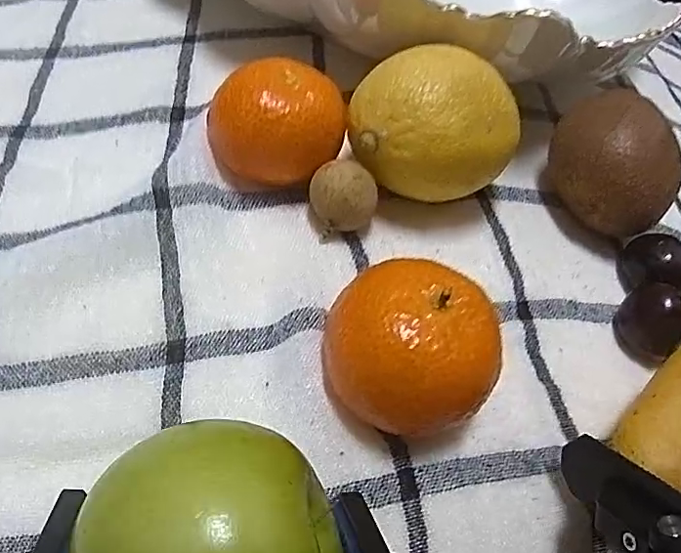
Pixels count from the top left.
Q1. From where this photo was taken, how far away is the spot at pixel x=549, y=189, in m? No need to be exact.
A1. Close to 0.24 meters.

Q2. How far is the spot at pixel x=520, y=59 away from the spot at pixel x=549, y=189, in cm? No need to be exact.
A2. About 6 centimeters, straight-line.

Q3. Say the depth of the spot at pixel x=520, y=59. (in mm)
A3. Approximately 216 millimeters.

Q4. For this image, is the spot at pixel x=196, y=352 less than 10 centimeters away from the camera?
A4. no

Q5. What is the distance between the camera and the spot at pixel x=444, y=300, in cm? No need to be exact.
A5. Close to 14 centimeters.

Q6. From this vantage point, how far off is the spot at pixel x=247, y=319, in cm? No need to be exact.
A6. Roughly 17 centimeters.

